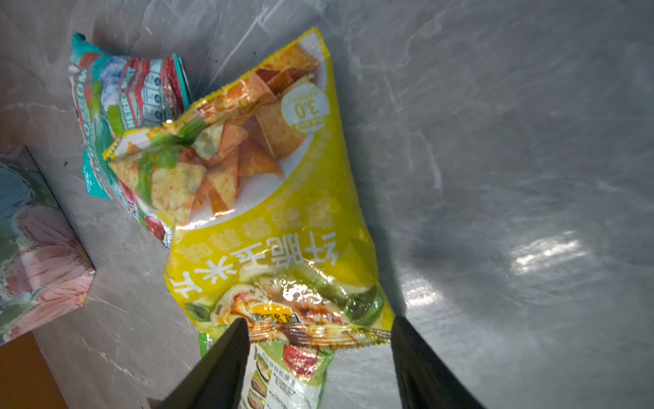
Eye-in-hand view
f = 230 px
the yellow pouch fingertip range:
6.9 cm
